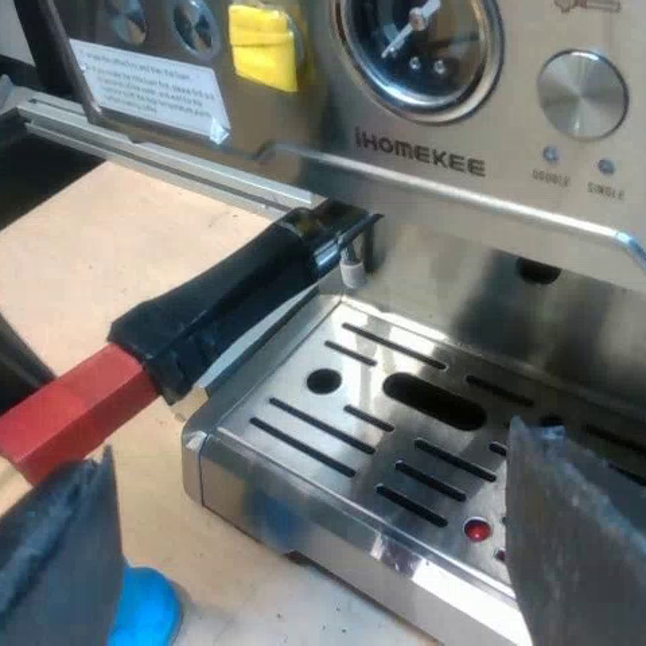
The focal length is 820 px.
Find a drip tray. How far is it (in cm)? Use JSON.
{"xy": [353, 447], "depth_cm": 39.4}
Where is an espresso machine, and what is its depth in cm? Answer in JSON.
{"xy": [529, 141], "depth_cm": 18.8}
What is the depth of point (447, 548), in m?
0.346
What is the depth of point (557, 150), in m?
0.184
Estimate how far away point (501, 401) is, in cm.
39.7
